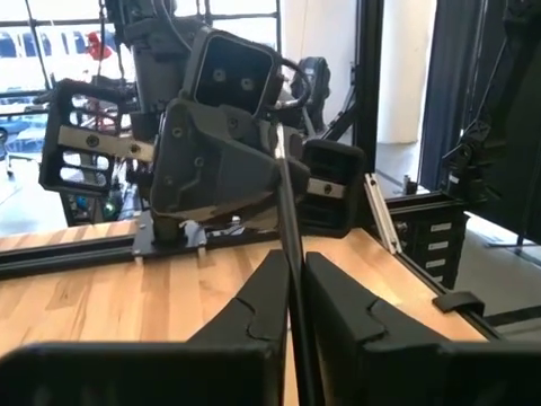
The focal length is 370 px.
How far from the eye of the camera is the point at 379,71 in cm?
61.9

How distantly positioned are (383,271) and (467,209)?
31.1cm

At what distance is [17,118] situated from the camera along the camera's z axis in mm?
3871

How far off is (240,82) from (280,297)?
0.559 ft

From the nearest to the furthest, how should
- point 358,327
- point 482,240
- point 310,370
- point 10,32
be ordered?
1. point 358,327
2. point 310,370
3. point 482,240
4. point 10,32

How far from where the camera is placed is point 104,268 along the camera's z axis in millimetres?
614

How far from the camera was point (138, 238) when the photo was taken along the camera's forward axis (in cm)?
65.5

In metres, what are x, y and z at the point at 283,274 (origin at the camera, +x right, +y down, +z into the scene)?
(0.003, 0.017, 0.088)

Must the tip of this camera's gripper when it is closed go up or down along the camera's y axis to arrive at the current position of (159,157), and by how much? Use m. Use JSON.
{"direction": "up", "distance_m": 0.042}

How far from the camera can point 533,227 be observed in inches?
87.27

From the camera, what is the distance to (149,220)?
2.380 feet

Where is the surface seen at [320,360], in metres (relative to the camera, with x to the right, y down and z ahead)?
(0.012, 0.036, 0.084)

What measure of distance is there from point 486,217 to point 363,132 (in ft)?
7.625

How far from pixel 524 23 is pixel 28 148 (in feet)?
15.079

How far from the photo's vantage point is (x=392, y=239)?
0.634m

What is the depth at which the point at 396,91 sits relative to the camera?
3.708 meters

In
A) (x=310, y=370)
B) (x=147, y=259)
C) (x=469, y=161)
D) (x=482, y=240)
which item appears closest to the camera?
(x=310, y=370)

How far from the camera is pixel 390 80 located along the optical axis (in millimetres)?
3698

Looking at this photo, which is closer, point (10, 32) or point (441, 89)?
point (441, 89)

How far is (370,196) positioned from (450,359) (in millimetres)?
659

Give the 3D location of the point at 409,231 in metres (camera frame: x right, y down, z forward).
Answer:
(0.280, 0.058, 0.738)

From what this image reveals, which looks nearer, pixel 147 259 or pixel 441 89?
pixel 147 259

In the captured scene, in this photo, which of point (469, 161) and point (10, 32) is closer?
point (469, 161)

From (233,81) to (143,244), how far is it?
1.612ft

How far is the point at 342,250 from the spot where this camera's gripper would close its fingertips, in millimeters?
545

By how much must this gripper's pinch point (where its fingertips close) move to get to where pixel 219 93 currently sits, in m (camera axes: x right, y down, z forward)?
(-0.039, -0.086, 0.108)

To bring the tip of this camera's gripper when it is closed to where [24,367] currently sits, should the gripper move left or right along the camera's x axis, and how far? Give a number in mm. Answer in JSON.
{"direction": "left", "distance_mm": 32}
